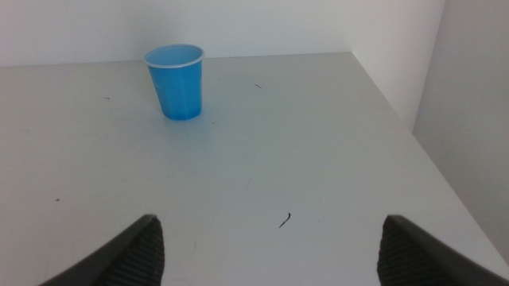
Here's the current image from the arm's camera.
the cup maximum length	9.4 centimeters
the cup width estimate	5.6 centimeters
